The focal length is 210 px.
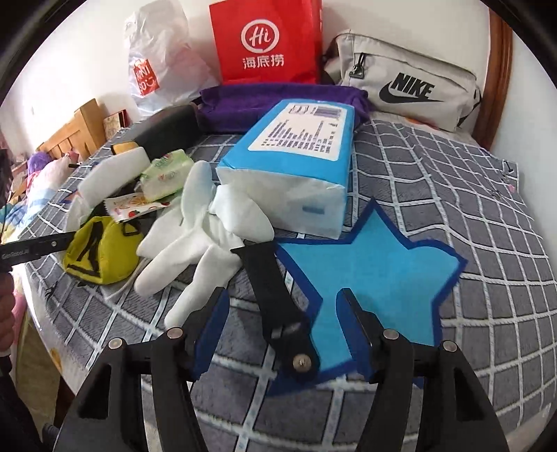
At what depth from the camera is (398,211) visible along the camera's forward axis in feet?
0.574

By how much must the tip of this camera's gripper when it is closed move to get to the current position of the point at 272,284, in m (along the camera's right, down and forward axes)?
(-0.008, -0.006, 0.005)

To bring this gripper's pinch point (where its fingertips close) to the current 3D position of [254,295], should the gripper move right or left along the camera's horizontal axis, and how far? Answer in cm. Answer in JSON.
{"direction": "left", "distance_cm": 2.0}

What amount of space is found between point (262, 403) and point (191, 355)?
0.060 metres

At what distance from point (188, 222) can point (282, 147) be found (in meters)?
0.089

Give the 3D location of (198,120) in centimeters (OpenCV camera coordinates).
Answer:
(-12.8, -17.6, 27.3)

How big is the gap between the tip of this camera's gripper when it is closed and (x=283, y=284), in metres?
0.009

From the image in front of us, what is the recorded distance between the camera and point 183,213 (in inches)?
6.06

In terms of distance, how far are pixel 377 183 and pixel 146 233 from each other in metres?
0.231

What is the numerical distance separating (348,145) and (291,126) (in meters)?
0.052

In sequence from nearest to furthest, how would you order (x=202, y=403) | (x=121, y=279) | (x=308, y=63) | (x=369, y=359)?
(x=369, y=359)
(x=202, y=403)
(x=121, y=279)
(x=308, y=63)

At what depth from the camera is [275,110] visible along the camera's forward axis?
0.643ft

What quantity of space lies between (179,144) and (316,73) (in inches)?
12.94

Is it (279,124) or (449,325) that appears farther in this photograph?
(279,124)

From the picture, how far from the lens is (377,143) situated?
0.841 ft

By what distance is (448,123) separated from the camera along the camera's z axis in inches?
12.36

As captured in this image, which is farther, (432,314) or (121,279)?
(121,279)

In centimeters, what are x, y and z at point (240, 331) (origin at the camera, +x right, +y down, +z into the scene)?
(-2.6, 5.9, 12.2)

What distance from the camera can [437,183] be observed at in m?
0.189

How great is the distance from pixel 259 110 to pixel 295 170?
182 millimetres

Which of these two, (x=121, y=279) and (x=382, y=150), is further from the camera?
(x=382, y=150)

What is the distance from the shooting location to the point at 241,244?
5.65 inches

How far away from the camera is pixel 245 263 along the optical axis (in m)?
0.140

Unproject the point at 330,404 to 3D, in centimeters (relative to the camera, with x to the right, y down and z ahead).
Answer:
(2.6, 9.0, 8.7)

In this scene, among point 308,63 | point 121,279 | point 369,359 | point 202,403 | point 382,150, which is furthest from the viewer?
point 308,63

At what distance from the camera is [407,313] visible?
114 millimetres

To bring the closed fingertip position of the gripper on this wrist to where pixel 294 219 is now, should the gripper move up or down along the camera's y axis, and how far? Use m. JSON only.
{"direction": "up", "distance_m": 0.049}
